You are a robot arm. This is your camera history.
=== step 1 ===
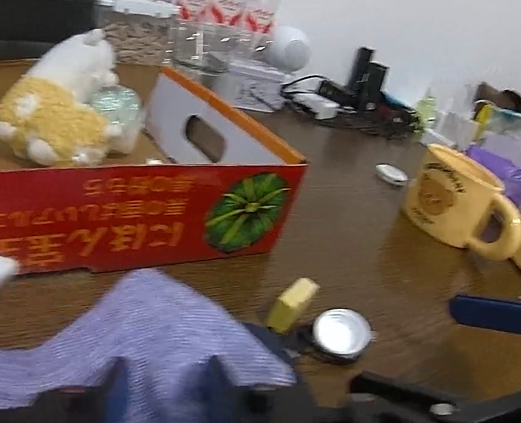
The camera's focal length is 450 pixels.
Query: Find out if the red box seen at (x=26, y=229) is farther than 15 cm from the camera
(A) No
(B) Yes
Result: B
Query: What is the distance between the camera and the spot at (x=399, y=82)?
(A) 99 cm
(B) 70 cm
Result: A
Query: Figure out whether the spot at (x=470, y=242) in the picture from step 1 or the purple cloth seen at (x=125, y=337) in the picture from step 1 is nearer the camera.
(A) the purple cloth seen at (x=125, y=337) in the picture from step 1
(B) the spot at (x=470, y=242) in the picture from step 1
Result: A
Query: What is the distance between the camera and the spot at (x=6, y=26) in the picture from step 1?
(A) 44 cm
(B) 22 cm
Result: A
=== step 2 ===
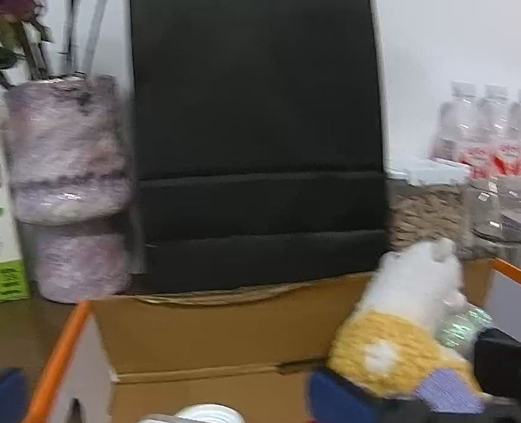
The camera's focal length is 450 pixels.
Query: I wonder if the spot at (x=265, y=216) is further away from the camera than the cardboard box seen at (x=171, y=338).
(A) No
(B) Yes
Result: B
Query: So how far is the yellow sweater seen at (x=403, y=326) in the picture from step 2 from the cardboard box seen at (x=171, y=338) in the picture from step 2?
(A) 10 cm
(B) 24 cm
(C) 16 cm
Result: C
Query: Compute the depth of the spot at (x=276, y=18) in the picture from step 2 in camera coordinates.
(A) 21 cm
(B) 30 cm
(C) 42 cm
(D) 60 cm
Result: C
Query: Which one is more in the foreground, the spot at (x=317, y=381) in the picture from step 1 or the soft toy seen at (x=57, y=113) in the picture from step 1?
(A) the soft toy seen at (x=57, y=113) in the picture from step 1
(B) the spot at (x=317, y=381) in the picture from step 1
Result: B
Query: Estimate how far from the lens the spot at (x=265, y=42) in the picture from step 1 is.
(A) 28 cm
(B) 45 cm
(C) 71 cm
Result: C
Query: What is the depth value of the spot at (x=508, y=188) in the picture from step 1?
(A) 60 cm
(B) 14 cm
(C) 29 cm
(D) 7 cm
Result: A
